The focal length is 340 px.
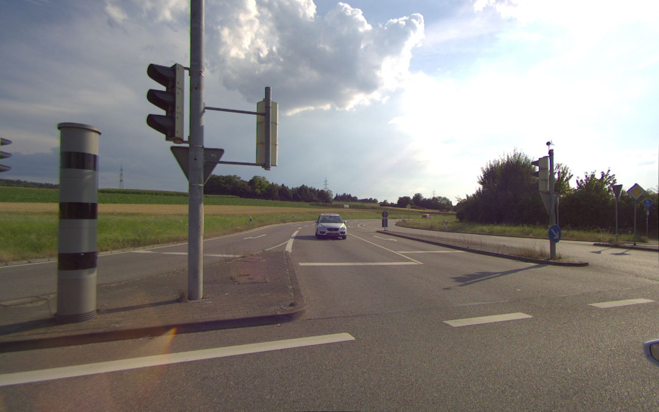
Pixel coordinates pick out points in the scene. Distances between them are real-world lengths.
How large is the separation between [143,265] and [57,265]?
7.00 ft

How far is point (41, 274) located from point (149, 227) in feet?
29.6

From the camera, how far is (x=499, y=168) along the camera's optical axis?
1713 inches

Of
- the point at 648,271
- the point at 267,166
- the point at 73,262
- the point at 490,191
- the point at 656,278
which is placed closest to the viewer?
the point at 73,262

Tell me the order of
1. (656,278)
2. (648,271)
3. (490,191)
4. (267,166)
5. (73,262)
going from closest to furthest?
1. (73,262)
2. (267,166)
3. (656,278)
4. (648,271)
5. (490,191)

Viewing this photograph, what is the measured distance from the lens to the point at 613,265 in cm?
987

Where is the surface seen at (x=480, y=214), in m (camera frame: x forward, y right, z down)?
(46.14, 20.25, 0.80)

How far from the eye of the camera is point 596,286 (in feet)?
23.1

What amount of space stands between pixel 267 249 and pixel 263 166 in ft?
20.8

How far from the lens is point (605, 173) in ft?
109

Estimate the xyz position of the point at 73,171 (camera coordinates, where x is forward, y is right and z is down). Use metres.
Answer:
(4.16, -3.18, -0.43)

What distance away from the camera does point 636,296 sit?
6.18 meters

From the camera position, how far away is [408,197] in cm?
5204

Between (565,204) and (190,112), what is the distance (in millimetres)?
36706

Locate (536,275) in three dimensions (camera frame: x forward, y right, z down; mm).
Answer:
(8292, 5019, 1568)

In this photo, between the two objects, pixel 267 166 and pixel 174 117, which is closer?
pixel 174 117

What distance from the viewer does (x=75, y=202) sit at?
4.19 m

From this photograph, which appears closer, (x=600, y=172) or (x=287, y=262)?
(x=287, y=262)

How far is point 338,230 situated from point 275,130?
1450 cm

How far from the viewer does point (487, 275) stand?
8201 millimetres

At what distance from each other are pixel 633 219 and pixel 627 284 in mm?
29380

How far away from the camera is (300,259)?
10.4m

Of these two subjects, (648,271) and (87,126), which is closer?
(87,126)
